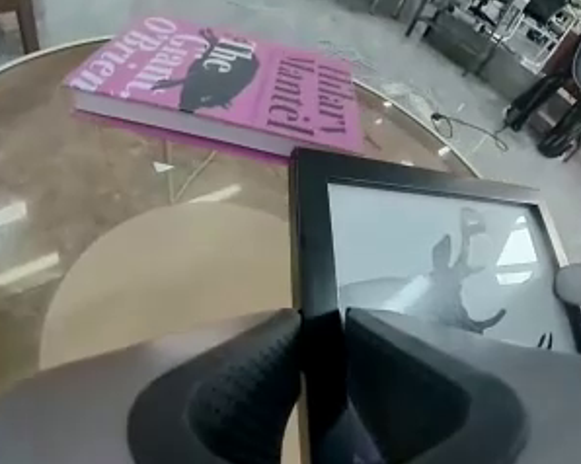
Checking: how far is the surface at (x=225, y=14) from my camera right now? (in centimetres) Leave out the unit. 132.5
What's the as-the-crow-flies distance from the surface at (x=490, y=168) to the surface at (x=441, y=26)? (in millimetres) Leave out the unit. 1686
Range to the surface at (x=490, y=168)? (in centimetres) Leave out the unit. 118.8
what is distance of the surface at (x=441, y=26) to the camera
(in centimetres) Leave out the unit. 193.3
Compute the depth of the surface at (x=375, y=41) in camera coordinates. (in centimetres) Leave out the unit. 166.5
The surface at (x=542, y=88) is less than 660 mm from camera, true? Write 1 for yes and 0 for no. 0
